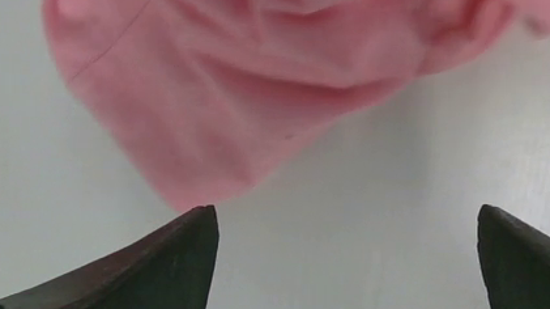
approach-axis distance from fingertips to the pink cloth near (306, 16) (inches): 4
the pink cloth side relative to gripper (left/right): left
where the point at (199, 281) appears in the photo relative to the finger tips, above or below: below
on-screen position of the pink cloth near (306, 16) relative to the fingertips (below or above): above
